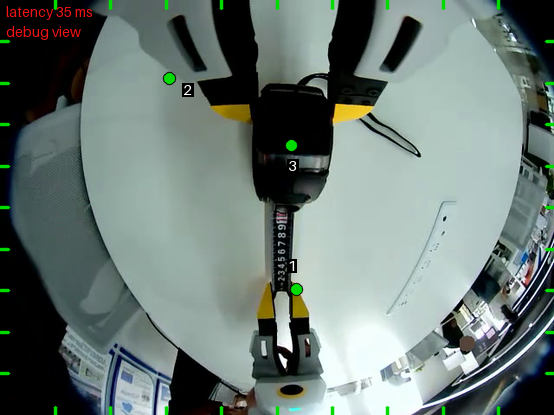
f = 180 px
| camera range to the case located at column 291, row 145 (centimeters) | 8.4 |
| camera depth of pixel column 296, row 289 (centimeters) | 20.7 |
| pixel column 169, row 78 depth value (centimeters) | 12.5 |
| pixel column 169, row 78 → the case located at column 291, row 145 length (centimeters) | 16.2 |
